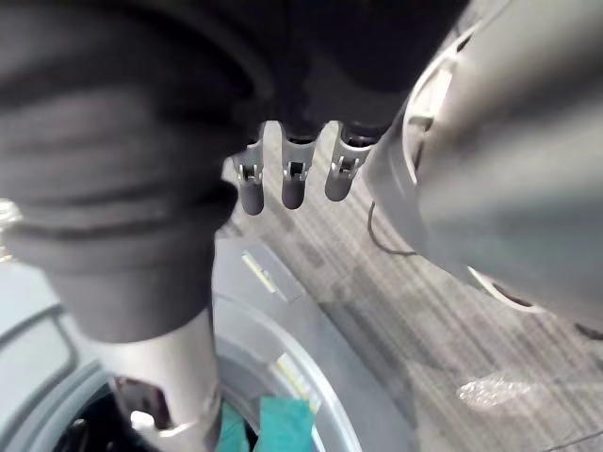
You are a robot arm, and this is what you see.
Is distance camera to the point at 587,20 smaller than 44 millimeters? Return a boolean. false
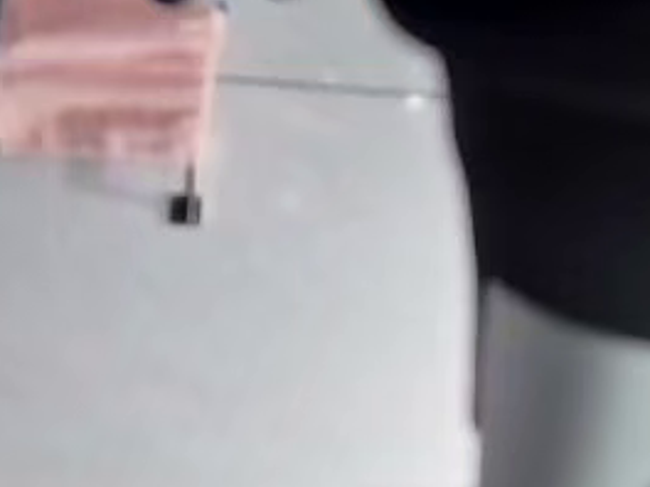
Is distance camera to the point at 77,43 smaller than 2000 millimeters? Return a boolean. true
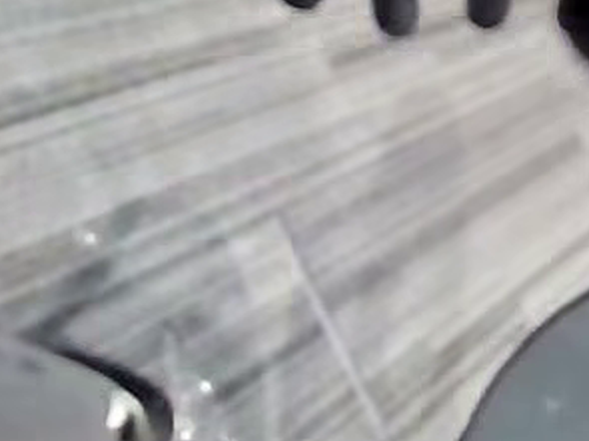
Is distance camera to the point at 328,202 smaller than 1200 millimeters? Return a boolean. true
